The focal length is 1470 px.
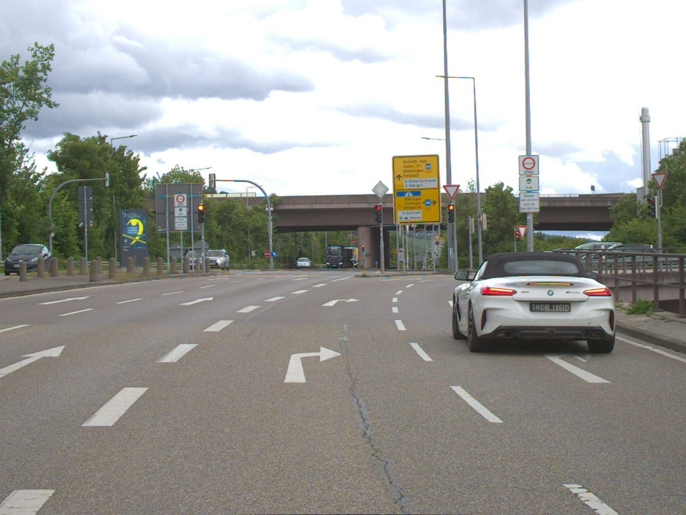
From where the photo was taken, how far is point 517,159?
142 feet

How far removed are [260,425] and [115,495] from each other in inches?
133

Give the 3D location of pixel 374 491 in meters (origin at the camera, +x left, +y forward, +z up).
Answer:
(-0.19, 8.85, -1.40)

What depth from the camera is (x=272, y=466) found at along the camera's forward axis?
972 cm

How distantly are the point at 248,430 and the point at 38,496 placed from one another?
123 inches

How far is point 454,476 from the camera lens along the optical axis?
30.9 ft

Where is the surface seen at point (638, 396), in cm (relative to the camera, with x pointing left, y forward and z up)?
(-286, 1422, -134)

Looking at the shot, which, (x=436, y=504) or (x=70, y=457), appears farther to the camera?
(x=70, y=457)

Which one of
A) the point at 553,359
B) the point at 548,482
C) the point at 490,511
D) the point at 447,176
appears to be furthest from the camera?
the point at 447,176

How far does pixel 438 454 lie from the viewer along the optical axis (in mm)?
10381

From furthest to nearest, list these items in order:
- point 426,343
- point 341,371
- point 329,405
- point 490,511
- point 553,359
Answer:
1. point 426,343
2. point 553,359
3. point 341,371
4. point 329,405
5. point 490,511

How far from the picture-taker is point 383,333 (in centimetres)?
2322

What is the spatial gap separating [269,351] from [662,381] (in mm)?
5794

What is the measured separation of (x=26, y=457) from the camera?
33.0 feet

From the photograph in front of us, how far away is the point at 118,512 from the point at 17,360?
10079 mm

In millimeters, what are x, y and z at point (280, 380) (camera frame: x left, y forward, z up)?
(670, 15637, -1296)

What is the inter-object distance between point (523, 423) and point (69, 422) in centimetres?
372

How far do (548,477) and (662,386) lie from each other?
6.15 meters

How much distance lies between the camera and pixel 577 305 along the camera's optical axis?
17.9 metres

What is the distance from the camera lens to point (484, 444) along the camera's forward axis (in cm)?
1085

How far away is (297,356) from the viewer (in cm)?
1873

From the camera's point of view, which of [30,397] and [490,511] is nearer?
[490,511]

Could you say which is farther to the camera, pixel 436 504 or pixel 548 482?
pixel 548 482
